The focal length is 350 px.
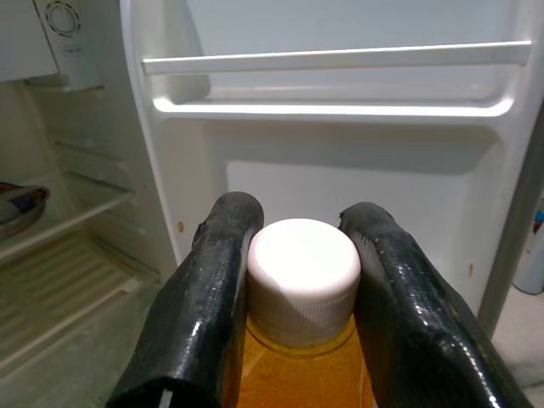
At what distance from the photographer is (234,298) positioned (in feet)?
0.198

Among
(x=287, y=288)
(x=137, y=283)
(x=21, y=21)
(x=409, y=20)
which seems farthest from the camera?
(x=137, y=283)

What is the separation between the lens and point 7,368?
0.475m

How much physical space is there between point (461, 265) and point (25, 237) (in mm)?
548

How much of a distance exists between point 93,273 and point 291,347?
662mm

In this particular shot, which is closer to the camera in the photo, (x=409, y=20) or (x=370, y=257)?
(x=370, y=257)

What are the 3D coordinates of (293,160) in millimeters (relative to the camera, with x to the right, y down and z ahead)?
(24, -47, 371)

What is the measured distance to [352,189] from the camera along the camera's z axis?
358 mm

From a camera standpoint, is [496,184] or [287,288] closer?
[287,288]

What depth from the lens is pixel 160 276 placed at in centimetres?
64.5

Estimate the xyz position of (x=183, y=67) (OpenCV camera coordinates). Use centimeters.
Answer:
(-7.9, -12.2, 30.3)

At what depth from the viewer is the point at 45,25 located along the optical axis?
411 mm

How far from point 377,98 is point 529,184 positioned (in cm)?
12.8

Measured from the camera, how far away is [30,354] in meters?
0.496

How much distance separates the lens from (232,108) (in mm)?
336

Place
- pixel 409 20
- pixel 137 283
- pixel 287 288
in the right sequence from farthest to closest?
pixel 137 283 > pixel 409 20 > pixel 287 288

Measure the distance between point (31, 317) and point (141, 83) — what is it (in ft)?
1.510

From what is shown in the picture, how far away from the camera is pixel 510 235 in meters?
0.266

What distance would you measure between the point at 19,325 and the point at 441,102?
652 millimetres

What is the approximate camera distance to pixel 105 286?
1.992 feet

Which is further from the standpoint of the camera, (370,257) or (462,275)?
(462,275)

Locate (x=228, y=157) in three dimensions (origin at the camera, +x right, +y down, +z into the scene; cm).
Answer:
(-5.2, -5.5, 41.1)

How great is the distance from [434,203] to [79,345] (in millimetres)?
571
